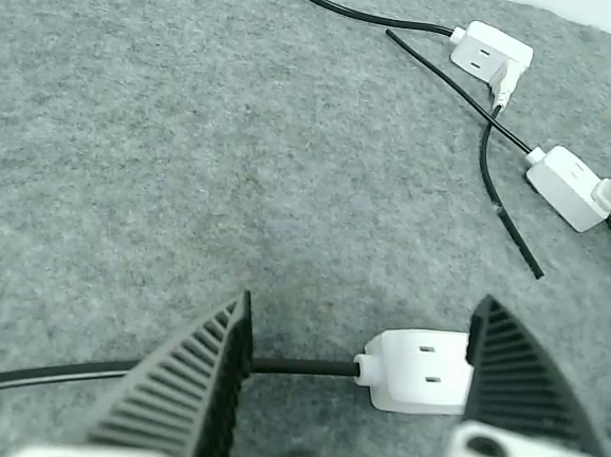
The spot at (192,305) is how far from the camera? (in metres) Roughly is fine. 0.19m.
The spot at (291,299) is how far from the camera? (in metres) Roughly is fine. 0.20m.
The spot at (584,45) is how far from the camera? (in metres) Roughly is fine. 0.44m.
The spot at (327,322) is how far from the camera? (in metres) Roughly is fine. 0.20m.
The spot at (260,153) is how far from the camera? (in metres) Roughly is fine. 0.24m.
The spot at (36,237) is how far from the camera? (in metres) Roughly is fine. 0.18m.
